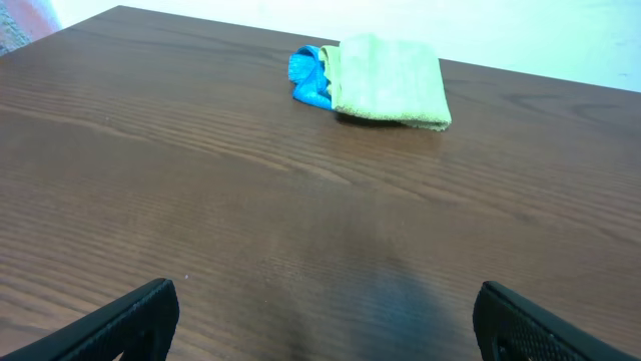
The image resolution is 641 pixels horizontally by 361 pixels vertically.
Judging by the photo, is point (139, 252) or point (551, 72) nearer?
point (139, 252)

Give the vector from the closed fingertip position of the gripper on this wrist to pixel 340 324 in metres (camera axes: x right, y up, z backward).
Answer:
(0.013, -0.067, -0.133)

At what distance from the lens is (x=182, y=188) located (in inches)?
12.19

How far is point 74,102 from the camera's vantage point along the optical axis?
397mm

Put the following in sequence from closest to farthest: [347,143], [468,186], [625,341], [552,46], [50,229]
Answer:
1. [625,341]
2. [50,229]
3. [468,186]
4. [347,143]
5. [552,46]

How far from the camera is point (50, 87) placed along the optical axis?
0.417 m

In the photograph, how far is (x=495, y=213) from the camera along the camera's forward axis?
12.37 inches

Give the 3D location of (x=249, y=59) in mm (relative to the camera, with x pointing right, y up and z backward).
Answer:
(-115, 191, -511)

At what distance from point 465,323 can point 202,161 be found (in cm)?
27.9

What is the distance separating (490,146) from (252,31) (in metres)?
0.454

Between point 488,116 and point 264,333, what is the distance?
392 mm

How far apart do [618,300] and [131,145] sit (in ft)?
1.537

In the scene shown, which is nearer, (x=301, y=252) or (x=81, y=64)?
(x=301, y=252)

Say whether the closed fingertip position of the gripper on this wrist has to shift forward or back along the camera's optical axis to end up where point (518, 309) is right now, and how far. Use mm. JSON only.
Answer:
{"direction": "back", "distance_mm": 20}

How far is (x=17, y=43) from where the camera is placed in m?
0.683

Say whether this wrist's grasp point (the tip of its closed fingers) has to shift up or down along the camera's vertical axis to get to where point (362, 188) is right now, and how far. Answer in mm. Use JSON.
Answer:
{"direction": "up", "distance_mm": 27}

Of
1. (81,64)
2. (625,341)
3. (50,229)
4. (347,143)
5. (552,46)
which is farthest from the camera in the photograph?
(552,46)

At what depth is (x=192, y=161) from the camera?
33.6 cm

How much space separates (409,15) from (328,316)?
53.3cm

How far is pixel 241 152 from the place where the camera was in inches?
13.85

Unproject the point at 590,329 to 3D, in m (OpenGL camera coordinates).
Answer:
(0.197, -0.109, -0.238)

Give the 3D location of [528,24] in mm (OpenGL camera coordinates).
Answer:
(340, 259, -534)

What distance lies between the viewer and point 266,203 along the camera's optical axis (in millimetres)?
304

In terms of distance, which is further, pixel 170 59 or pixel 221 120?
pixel 170 59

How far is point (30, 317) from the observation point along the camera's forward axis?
217 millimetres

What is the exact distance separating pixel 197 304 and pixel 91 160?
8.04 inches

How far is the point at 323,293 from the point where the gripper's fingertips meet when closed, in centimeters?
15.7
